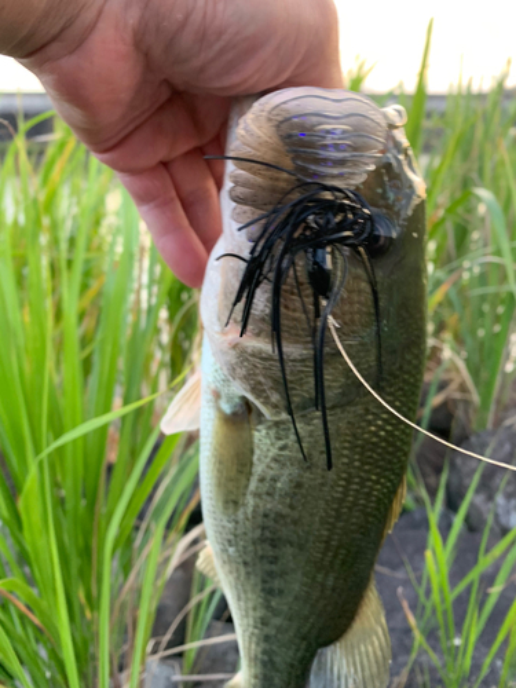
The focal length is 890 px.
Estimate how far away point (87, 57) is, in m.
0.36
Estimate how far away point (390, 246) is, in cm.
33.0
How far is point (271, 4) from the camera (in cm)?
33.6
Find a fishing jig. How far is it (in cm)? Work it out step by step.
Pixel: (325, 266)
Endpoints: (306, 458), (311, 180)
Size in the image = √((311 - 306)² + (458 - 180)²) = 278 px
Real size ≈ 9.5 cm
Depth = focal length × real size / size in the image = 890 × 9.5 / 278 = 30.4 cm
